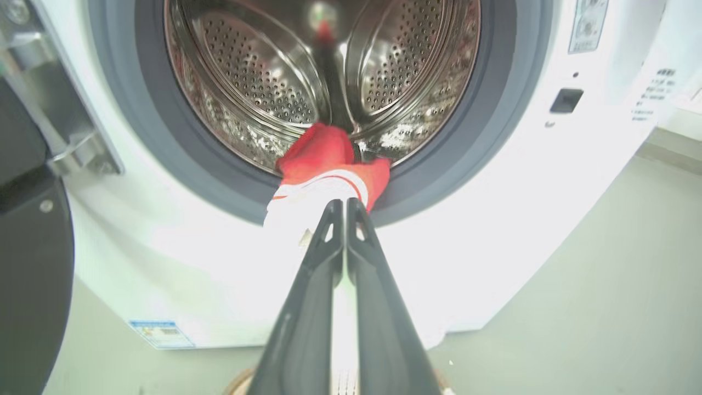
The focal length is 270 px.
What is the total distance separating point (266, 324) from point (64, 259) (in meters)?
0.28

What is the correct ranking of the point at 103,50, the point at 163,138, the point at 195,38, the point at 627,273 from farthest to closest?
the point at 627,273 → the point at 195,38 → the point at 163,138 → the point at 103,50

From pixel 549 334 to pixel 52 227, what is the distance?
78.9 cm

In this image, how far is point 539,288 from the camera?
633 mm

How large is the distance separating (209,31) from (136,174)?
0.41 metres

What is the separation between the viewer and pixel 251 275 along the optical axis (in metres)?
0.34

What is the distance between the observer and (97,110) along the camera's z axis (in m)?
0.21

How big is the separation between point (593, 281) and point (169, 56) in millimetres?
943

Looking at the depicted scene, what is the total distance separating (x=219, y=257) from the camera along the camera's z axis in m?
0.33

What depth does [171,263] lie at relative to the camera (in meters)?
0.31

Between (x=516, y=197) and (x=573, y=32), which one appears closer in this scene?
(x=573, y=32)

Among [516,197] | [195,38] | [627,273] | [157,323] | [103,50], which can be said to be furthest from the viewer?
[627,273]

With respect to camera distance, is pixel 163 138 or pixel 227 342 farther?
pixel 227 342

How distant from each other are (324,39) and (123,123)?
417 mm

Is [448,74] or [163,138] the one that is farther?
[448,74]

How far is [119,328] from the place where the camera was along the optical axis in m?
0.49

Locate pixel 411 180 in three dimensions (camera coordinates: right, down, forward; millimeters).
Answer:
(73, -12, 320)

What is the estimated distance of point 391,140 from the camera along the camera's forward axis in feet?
1.96

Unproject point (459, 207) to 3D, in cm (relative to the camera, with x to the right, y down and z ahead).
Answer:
(12.8, 2.0, 31.6)

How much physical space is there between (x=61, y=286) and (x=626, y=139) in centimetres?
52.0

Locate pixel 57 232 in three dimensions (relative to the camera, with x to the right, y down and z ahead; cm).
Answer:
(-22.9, 3.3, 20.0)

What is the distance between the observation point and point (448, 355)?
0.52 meters

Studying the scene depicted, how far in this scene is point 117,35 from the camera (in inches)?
6.99
